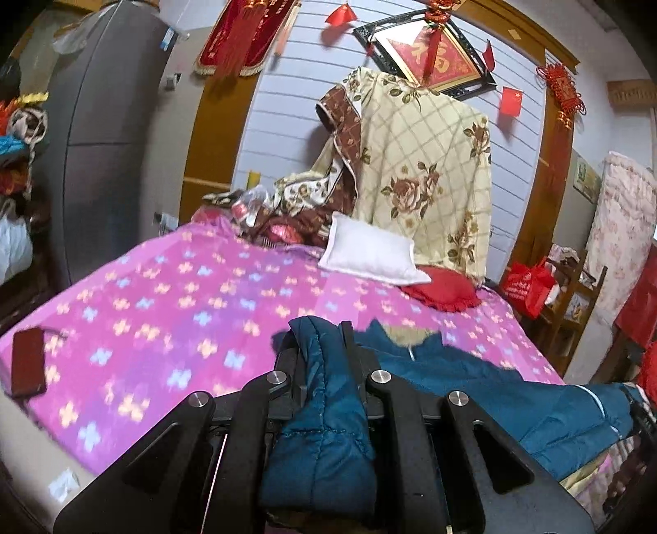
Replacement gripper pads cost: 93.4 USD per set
Operator: What's the z-distance of the surface at (331, 316) from the camera?
Robot: 620mm
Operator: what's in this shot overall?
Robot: A black gripper holds a dark teal puffy garment over a bed with a flowered sheet, with a tall grey appliance to the left and red decorations on the wall behind.
Operator: Camera distance of the white pillow near (369, 255)?
Robot: 965mm
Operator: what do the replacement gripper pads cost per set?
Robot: 93.4 USD
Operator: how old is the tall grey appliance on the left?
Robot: Can't tell its age from a photo.
